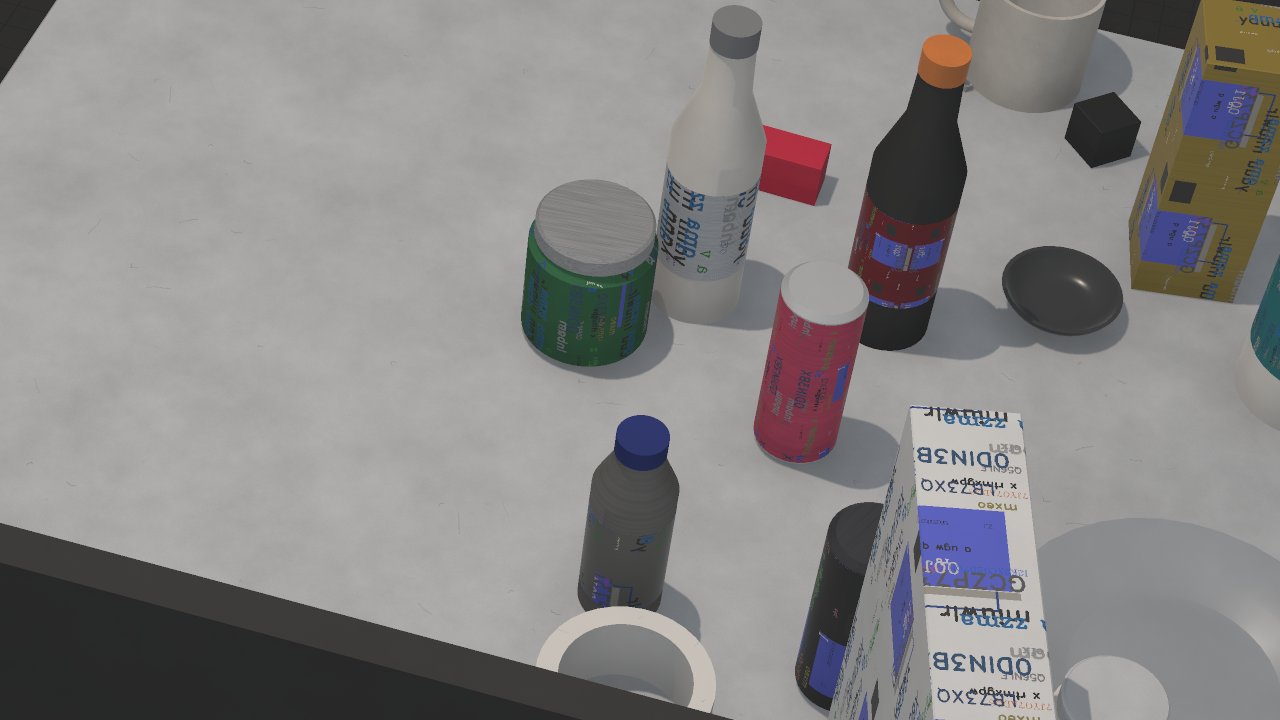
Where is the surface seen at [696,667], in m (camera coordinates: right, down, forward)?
(0.032, 0.172, 1.436)

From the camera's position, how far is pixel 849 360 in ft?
5.086

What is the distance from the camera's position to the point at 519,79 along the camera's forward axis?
183.5 centimetres

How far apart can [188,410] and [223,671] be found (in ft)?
1.655

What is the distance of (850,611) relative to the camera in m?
1.413

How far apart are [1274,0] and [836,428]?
5.960 ft

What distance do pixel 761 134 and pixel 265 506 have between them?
38.0cm

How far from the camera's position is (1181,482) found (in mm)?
1633

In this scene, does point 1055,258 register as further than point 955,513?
Yes

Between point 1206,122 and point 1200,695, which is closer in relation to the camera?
point 1200,695

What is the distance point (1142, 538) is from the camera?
157.7 centimetres

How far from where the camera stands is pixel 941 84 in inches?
60.61

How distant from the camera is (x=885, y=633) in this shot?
1.258m

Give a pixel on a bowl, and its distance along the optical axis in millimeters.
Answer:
(1062, 290), 1736 millimeters

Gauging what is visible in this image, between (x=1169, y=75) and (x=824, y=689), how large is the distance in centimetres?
66.2

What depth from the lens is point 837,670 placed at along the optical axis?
57.14 inches

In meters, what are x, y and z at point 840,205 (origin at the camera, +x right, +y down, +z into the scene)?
(0.139, -0.107, 1.778)

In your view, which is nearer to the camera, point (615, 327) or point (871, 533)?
point (871, 533)
